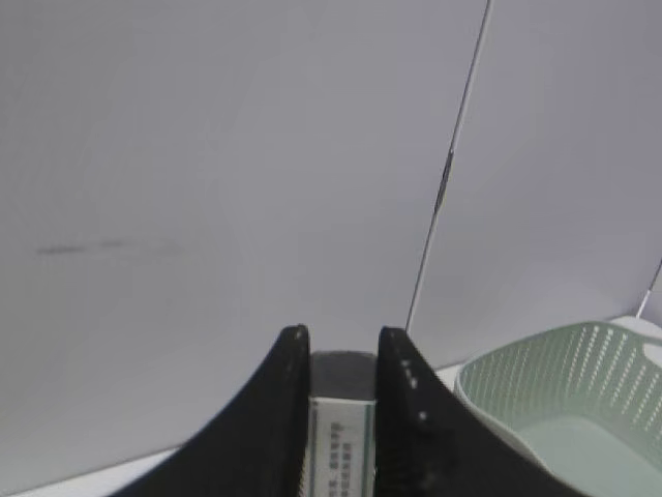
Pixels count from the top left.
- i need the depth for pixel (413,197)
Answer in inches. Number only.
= 15.7
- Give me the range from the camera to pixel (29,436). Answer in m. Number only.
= 0.314
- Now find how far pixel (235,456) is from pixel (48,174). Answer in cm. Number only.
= 24.1
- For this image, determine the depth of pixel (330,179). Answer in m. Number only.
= 0.351
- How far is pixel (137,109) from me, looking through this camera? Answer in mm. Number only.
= 271
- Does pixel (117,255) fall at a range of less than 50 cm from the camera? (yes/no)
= yes
